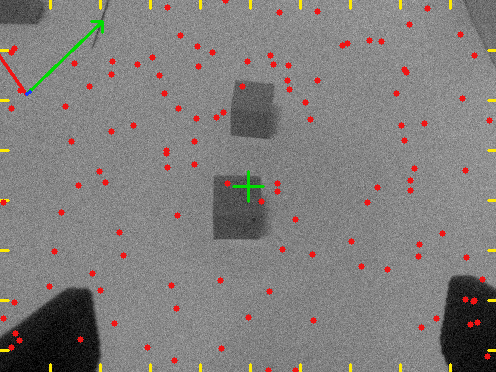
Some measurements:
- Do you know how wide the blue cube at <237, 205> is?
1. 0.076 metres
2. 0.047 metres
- 2
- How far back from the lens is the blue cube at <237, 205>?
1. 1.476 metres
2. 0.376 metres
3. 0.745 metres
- 2
